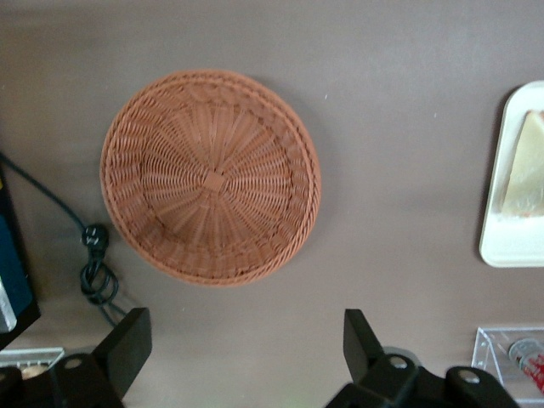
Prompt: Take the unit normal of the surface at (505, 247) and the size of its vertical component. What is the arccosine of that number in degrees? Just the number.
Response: 0

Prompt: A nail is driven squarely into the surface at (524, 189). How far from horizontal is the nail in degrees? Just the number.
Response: 88

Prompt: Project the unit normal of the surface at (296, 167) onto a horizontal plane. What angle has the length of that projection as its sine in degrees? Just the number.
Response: 63

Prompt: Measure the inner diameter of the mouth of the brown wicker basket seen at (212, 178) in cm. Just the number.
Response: 27.2

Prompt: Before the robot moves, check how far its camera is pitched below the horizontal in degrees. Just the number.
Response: 72

